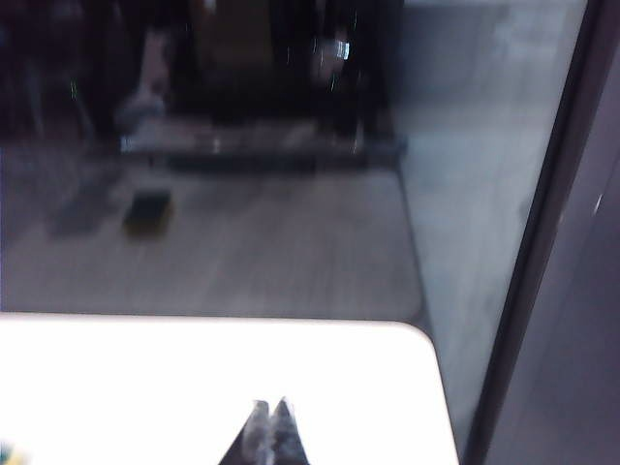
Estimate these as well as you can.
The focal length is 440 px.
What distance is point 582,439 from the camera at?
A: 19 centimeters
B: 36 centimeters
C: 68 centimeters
C: 68 centimeters
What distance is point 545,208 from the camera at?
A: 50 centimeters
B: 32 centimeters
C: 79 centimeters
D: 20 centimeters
A: 50 centimeters
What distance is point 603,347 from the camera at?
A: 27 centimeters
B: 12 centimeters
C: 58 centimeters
C: 58 centimeters
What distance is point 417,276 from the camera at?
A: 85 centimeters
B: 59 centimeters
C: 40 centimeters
B: 59 centimeters
